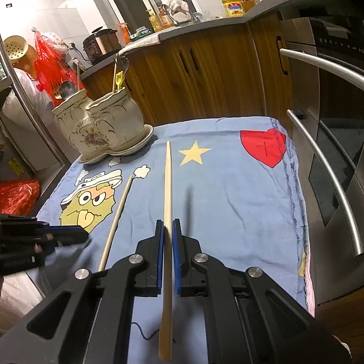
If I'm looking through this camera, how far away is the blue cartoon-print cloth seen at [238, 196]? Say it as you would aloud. One hundred seventy-two millimetres
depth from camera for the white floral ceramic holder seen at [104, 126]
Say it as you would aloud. Two hundred fifty-one millimetres
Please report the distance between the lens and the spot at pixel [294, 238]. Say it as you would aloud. One hundred nineteen millimetres
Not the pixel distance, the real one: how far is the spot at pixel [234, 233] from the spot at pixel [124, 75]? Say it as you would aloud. Three hundred millimetres
